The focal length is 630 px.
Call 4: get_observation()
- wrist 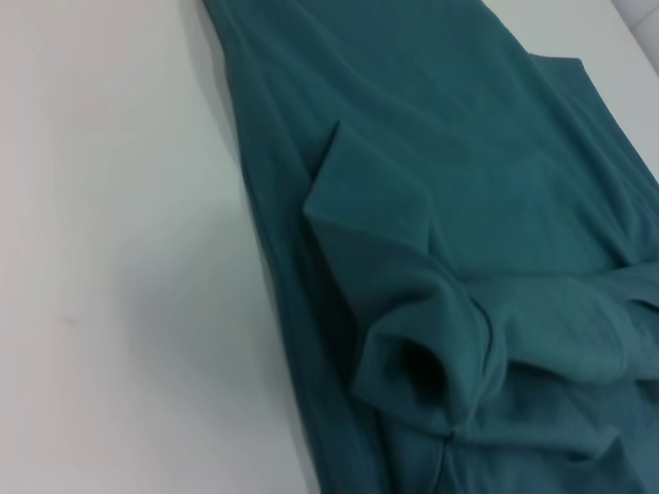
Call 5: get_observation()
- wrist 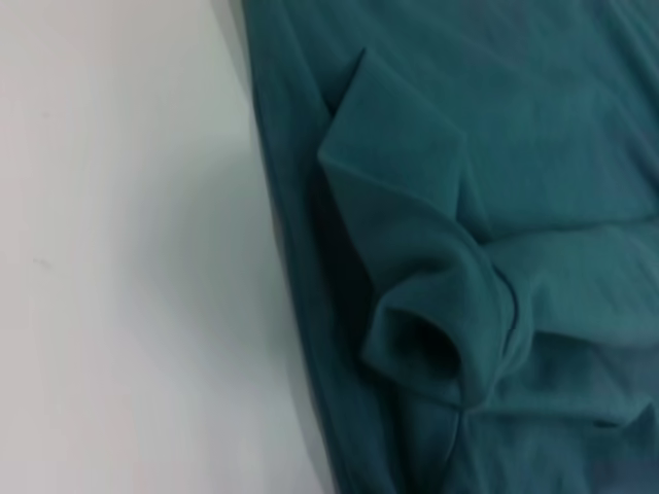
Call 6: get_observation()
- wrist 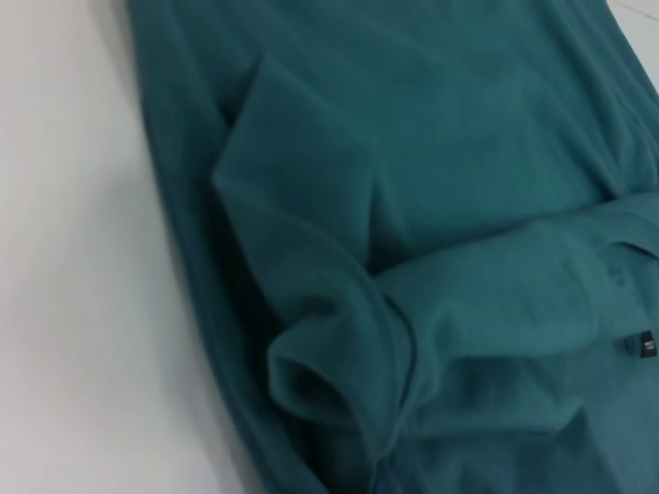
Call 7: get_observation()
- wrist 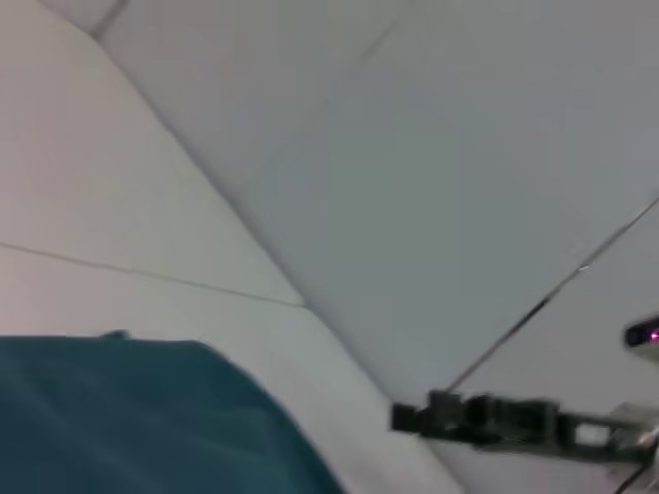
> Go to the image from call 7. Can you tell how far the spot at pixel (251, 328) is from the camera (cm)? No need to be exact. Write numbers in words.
Fifty-nine centimetres
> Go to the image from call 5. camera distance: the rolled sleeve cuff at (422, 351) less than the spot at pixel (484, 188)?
Yes
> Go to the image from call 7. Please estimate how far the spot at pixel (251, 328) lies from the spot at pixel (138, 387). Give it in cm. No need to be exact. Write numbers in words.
Twenty-four centimetres
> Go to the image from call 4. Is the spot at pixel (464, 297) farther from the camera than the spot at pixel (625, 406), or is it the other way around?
The spot at pixel (625, 406)
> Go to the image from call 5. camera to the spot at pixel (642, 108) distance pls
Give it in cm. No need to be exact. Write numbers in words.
Forty-two centimetres
